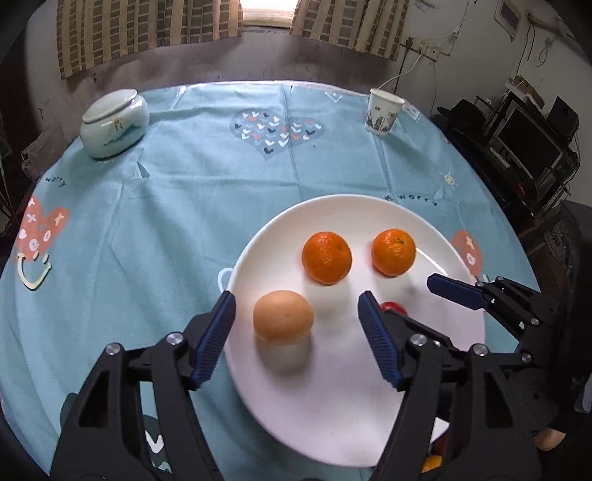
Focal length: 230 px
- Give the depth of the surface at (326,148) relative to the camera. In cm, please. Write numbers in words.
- Thirty-four centimetres
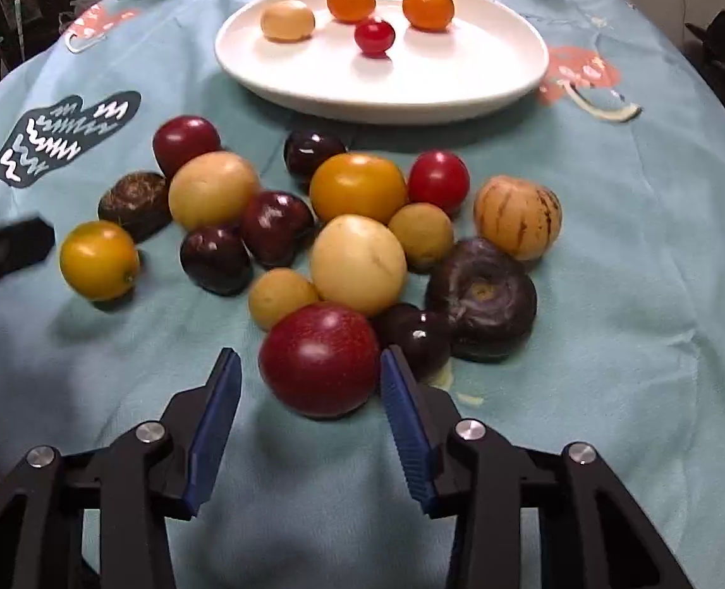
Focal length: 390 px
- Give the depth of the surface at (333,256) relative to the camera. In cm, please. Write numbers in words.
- Fourteen centimetres
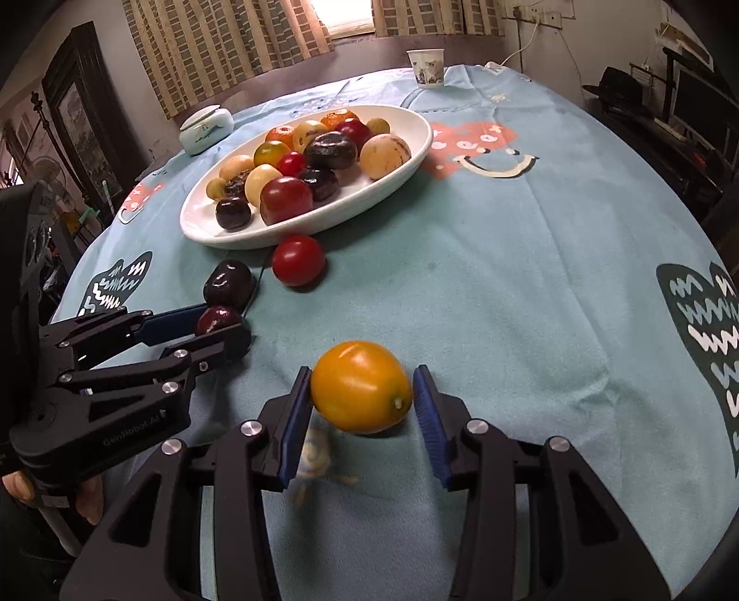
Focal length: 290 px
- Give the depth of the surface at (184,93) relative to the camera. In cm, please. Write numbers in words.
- Eighty-one centimetres
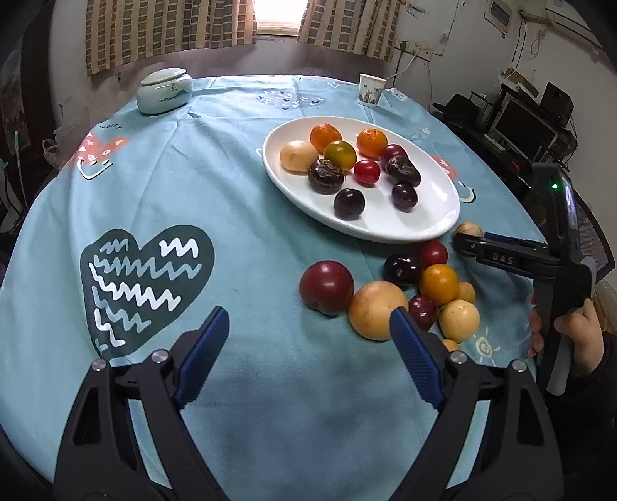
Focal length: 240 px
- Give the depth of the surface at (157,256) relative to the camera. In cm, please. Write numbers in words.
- Eighteen centimetres
